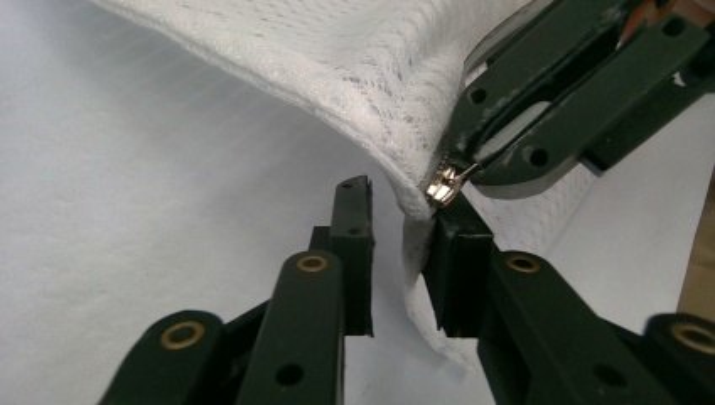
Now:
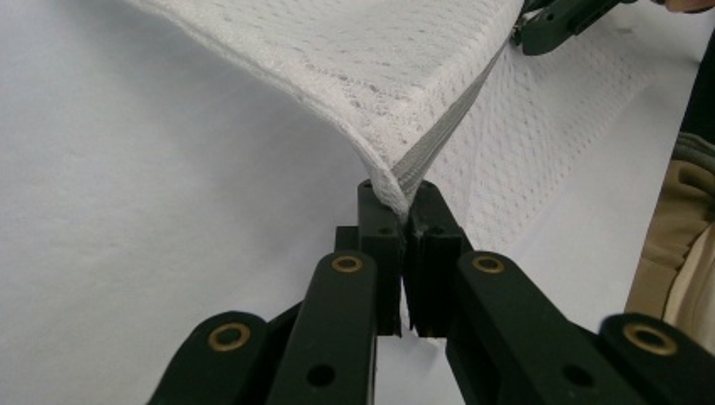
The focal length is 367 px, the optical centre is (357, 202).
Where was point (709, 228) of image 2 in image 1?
out of view
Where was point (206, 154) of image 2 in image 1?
[204, 172]
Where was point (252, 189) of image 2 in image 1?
[252, 207]
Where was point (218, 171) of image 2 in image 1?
[216, 189]
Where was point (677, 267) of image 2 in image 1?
out of view
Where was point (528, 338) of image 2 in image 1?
on the gripper
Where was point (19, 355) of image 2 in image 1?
out of view
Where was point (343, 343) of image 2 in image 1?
on the gripper
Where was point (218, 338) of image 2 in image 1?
on the gripper
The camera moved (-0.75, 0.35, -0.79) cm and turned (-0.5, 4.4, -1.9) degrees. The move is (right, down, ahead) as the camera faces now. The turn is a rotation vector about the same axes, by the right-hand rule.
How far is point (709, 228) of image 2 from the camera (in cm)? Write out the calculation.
In image 1: out of view, so can't triangulate
Depth ≈ 23.7 cm
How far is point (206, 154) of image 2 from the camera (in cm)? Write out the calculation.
In image 1: (204, 172)
Lens distortion: small
Corrected for the turn = (204, 172) rotated by (0.5, -4.4, 1.9) degrees = (171, 162)
Parallax in x = 171 - 206 = -35 px
Pixels from centre = 171 - 357 = -186 px
Depth = (focal length * move right - pixels from centre * move ahead) / parallax = (367 * (-0.75) - (-186) * (-0.79)) / (-35) = (-275.25 - 146.94) / (-35) = -422.19 / (-35) = 12.1 cm
